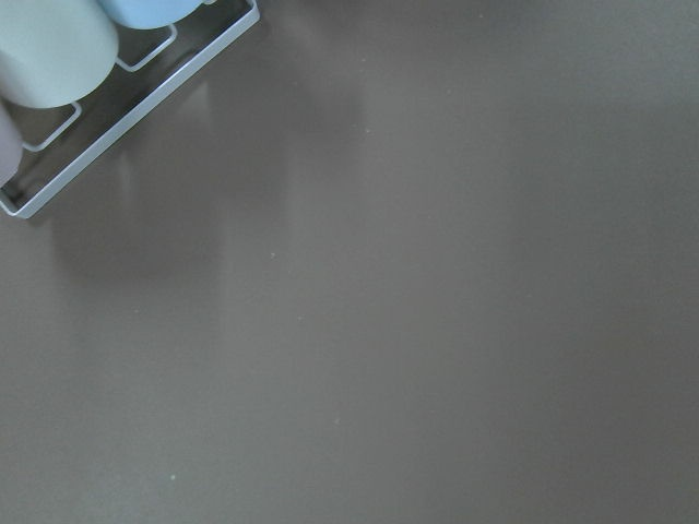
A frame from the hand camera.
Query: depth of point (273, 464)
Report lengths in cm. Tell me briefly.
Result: Depth: 35.1 centimeters.
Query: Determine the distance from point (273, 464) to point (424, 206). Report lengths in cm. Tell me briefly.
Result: The distance is about 20.9 centimeters.
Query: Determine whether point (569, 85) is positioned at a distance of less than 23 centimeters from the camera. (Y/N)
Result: N
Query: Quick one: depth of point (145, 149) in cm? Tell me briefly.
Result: I'd estimate 37.1 centimeters.
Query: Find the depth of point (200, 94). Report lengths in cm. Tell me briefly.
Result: 37.4 centimeters, roughly.
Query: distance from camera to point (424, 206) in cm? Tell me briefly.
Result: It's 36.3 centimeters away.
